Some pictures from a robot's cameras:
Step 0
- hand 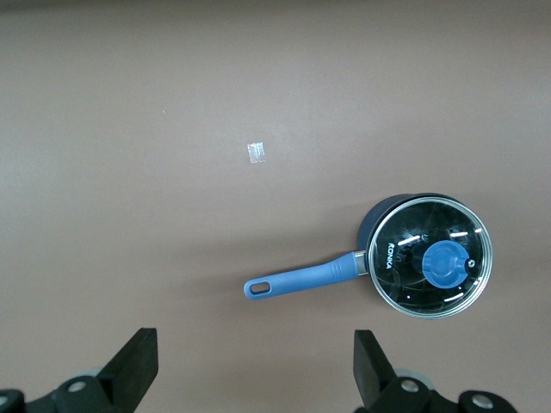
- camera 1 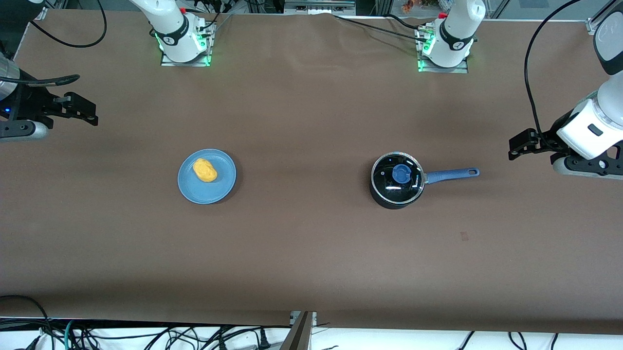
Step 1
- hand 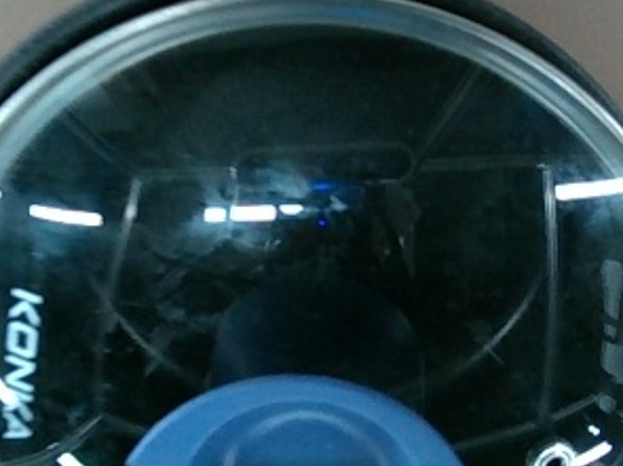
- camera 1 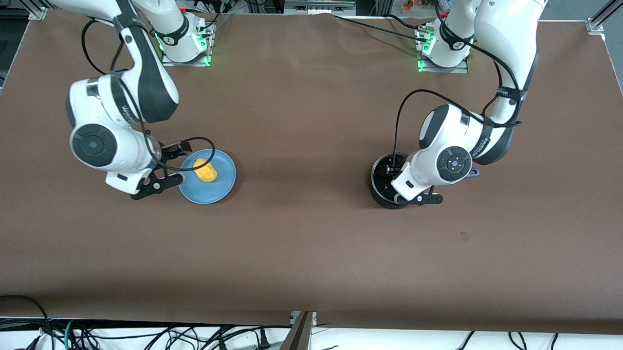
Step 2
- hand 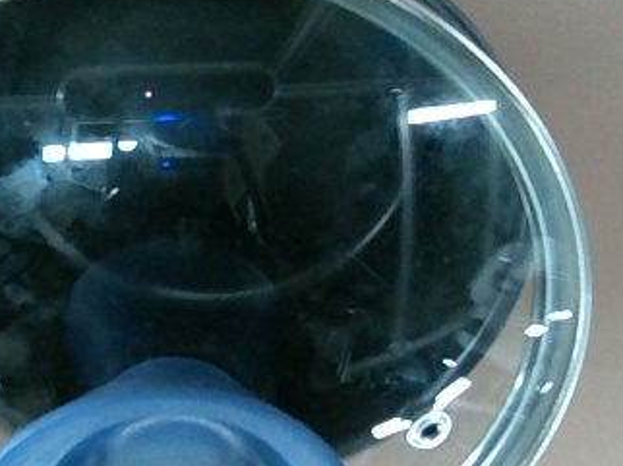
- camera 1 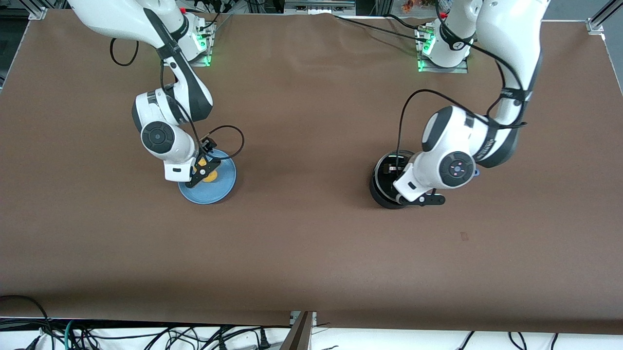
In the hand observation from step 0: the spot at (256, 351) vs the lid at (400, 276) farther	spot at (256, 351)
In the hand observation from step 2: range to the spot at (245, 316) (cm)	19
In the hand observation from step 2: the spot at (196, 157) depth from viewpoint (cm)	18
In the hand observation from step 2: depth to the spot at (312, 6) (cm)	17
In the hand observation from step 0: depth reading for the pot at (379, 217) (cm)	47
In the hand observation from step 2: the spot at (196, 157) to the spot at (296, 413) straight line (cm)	7
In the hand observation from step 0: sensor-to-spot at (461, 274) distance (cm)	41
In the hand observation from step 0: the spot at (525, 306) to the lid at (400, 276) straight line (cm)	27
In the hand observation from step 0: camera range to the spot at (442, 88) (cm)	53
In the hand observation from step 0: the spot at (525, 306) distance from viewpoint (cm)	56
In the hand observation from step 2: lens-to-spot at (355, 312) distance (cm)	20
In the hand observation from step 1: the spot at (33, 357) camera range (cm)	18
